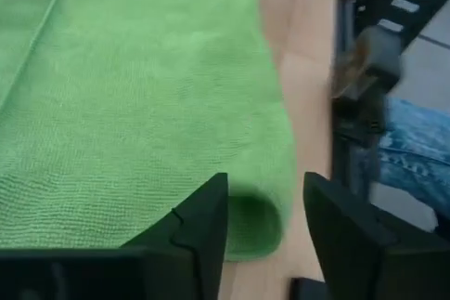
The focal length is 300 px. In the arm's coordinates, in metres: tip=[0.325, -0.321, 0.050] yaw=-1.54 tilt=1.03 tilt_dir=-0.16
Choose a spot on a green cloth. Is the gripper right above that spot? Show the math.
Green cloth: pixel (112, 100)
Going straight down, the gripper lands at: (229, 233)
Offset right in the picture ≈ -0.074 m
Offset up in the picture ≈ 0.077 m
Picture right, in the arm's axes = (cos(yaw), sin(yaw)) = (cos(-1.54), sin(-1.54)) = (0.031, -1.000)
Picture up, in the arm's axes = (-sin(yaw), cos(yaw)) = (1.000, 0.031)
Move = offset right × picture right + offset up × picture up = -0.074 × (0.031, -1.000) + 0.077 × (1.000, 0.031) = (0.075, 0.076) m
Target = tip + move = (0.325, -0.321) + (0.075, 0.076) = (0.400, -0.245) m
Length of the move = √(0.075² + 0.076²) = 0.107 m
Lined up (within 0.02 m)? 0.107 ≥ 0.02, so no
